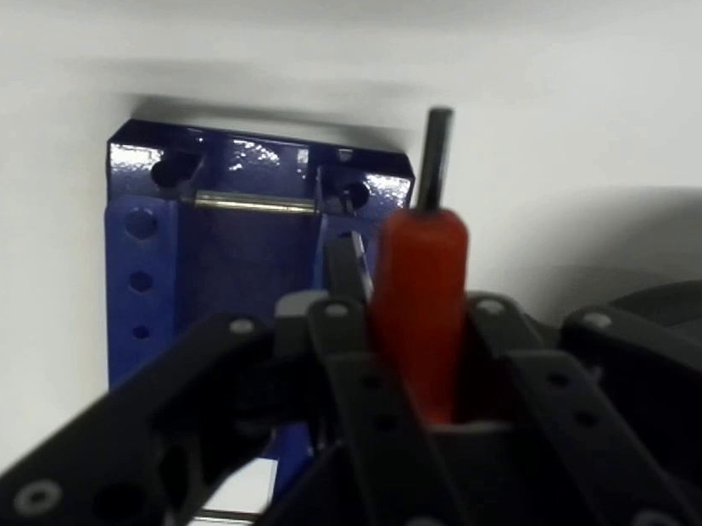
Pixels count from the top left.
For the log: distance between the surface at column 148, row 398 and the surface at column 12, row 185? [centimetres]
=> 21.6 cm
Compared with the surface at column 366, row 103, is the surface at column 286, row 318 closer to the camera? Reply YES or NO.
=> YES
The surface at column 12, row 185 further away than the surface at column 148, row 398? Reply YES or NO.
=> YES
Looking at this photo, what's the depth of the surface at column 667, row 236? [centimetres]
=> 28.3 cm
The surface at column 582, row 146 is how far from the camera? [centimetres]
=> 26.6 cm
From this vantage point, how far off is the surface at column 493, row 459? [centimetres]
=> 9.4 cm
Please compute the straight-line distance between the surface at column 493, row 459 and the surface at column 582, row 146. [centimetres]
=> 20.2 cm
